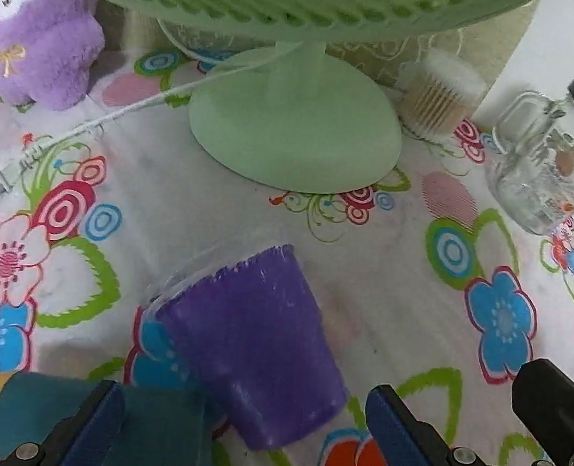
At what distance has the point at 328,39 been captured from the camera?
12.7 cm

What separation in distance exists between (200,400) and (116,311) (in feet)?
0.272

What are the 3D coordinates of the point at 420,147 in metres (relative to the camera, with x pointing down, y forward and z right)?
(-0.081, 0.276, 0.122)

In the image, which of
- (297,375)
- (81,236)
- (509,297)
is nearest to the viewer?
(297,375)

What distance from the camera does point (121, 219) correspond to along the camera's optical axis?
19.6cm

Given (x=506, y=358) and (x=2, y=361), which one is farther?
(x=506, y=358)

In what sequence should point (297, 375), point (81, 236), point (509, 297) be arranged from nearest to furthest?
point (297, 375)
point (81, 236)
point (509, 297)

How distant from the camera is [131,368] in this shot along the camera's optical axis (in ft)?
0.500

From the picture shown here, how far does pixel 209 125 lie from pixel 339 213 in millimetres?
114

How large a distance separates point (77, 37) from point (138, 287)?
0.225 metres

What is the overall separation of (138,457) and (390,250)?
190 millimetres

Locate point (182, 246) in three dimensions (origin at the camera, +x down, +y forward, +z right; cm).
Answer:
(0.8, 19.3, -6.3)

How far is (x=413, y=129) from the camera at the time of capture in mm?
283

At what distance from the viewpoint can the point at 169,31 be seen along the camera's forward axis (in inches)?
11.25

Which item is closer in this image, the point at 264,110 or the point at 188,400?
the point at 188,400

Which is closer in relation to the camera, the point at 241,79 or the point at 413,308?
the point at 413,308

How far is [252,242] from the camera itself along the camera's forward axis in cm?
20.2

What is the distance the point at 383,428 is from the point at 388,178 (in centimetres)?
19.5

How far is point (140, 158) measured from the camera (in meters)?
0.223

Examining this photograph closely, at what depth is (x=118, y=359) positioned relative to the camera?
0.153 metres

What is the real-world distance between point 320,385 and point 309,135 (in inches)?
6.72

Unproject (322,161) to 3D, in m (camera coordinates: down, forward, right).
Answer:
(-0.050, 0.226, 0.025)

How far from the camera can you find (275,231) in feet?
0.682
